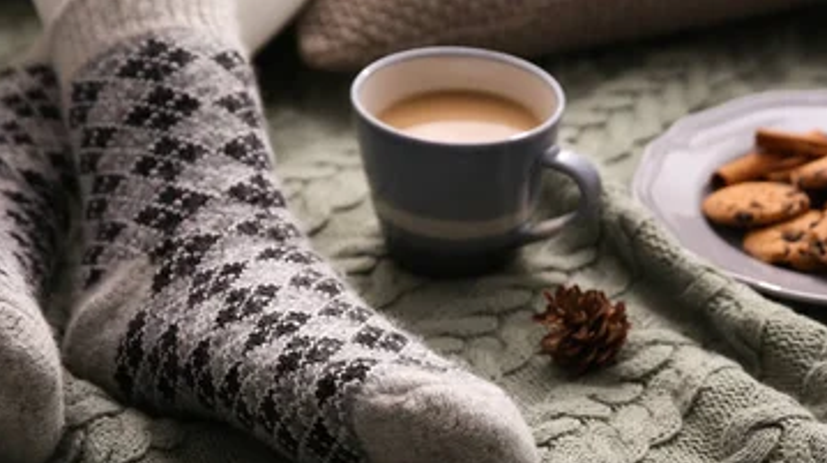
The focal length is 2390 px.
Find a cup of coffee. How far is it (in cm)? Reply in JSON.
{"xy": [464, 155], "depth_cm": 96.1}
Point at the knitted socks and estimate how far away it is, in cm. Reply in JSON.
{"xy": [245, 266], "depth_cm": 93.4}
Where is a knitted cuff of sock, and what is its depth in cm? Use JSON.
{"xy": [139, 8], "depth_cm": 98.3}
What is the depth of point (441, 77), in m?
1.020
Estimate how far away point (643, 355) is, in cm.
95.6
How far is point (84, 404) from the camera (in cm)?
92.0
